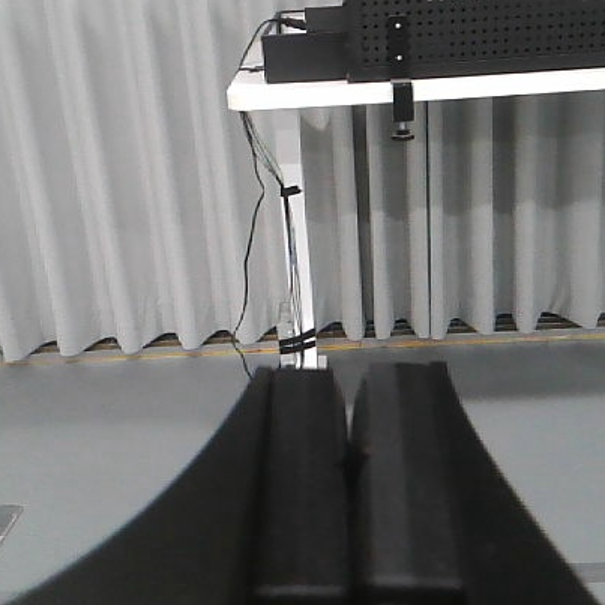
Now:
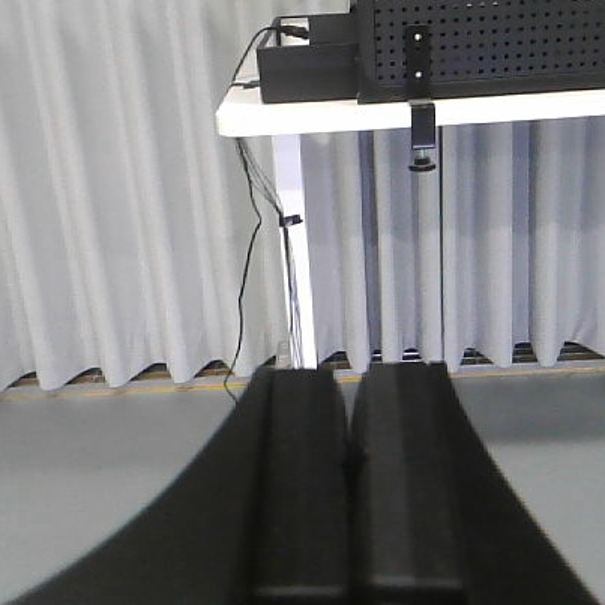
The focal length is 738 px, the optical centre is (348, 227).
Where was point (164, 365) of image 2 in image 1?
[174, 334]
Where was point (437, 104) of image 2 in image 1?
[415, 83]
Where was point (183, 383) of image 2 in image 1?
[193, 350]
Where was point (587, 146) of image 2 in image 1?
[560, 132]
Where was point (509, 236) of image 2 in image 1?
[490, 213]
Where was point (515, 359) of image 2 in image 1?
[497, 328]
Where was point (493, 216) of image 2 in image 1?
[475, 196]
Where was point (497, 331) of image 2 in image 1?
[480, 302]
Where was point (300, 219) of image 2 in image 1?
[300, 192]
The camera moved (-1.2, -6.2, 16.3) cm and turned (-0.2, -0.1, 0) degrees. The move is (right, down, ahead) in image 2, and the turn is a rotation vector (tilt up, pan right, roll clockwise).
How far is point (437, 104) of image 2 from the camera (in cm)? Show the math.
Same point in image 1: (415, 83)
Lens distortion: small
Without the rotation = (415, 83) rotated by (0.2, 0.1, 0) degrees = (416, 80)
Parallax in y = 80 - 104 = -24 px
Pixels from centre = 80 - 227 = -147 px
Depth = (focal length * move down - pixels from centre * move ahead) / parallax = (738 * (-6.2) - (-147) * 16.3) / (-24) = (-4575.6 - (-2396.1)) / (-24) = -2179.5 / (-24) = 90.8 cm
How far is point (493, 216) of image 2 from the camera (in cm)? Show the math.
Same point in image 1: (475, 196)
Lens distortion: small
Without the rotation = (475, 196) rotated by (0.2, 0.1, 0) degrees = (476, 193)
Parallax in y = 193 - 216 = -23 px
Pixels from centre = 193 - 227 = -34 px
Depth = (focal length * move down - pixels from centre * move ahead) / parallax = (738 * (-6.2) - (-34) * 16.3) / (-23) = (-4575.6 - (-554.2)) / (-23) = -4021.4 / (-23) = 174.8 cm
